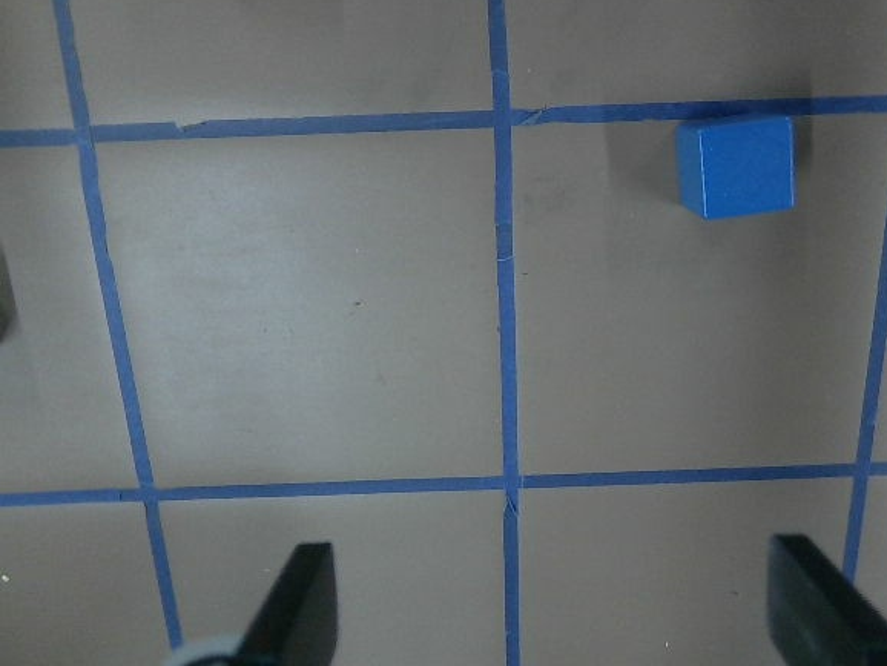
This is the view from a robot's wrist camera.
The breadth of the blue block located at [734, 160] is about 0.063 meters.
